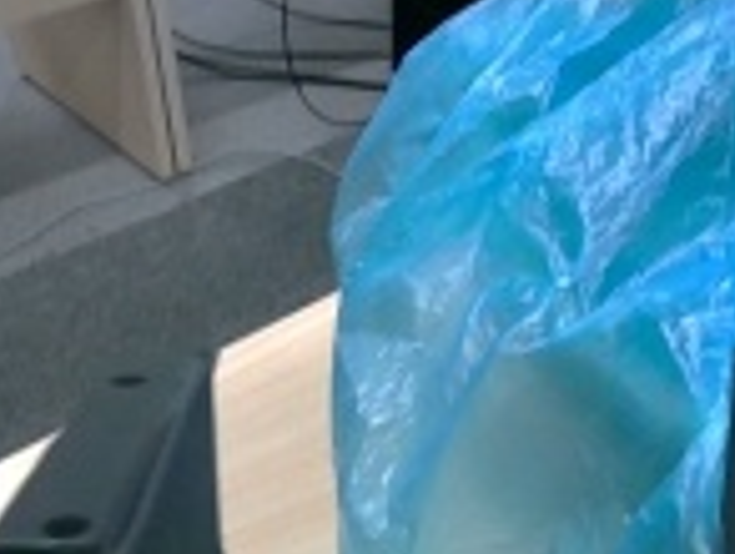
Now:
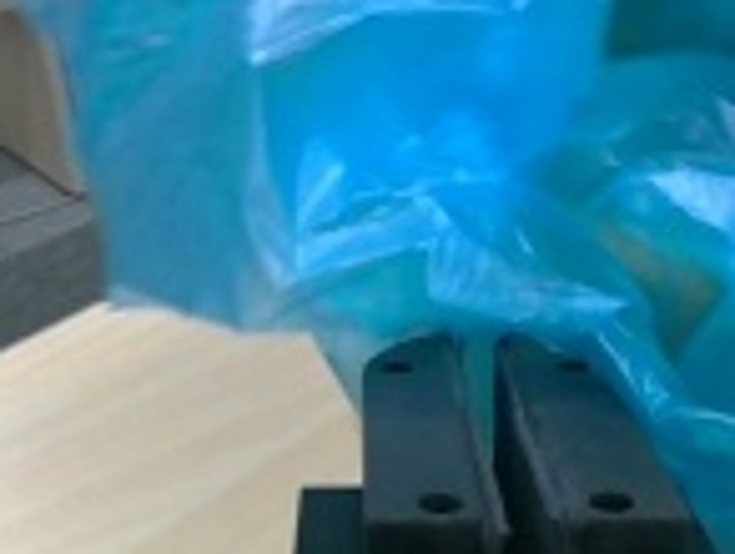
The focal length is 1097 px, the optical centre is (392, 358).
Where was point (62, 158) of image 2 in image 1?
[153, 141]
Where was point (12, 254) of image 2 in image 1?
[100, 236]
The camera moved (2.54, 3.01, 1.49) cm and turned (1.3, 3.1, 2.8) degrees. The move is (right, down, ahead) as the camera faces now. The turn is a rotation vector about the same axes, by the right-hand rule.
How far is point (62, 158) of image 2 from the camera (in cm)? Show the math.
Match in image 1: (153, 141)
Lens distortion: small
With the camera's turn undone = (153, 141) rotated by (-1.3, -3.1, -2.8) degrees = (81, 177)
Parallax in x = 81 - 62 = 19 px
Pixels from centre = 81 - 392 = -311 px
Depth = (focal length * move right - pixels from centre * move ahead) / parallax = (1097 * 2.54 - (-311) * 1.49) / 19 = (2786.38 - (-463.39)) / 19 = 3249.77 / 19 = 171.0 cm
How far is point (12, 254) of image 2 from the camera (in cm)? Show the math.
Match in image 1: (100, 236)
Lens distortion: small
With the camera's turn undone = (100, 236) rotated by (-1.3, -3.1, -2.8) degrees = (31, 275)
Parallax in y = 275 - 254 = 21 px
Pixels from centre = 275 - 358 = -83 px
Depth = (focal length * move down - pixels from centre * move ahead) / parallax = (1097 * 3.01 - (-83) * 1.49) / 21 = (3301.97 - (-123.67)) / 21 = 3425.64 / 21 = 163.1 cm
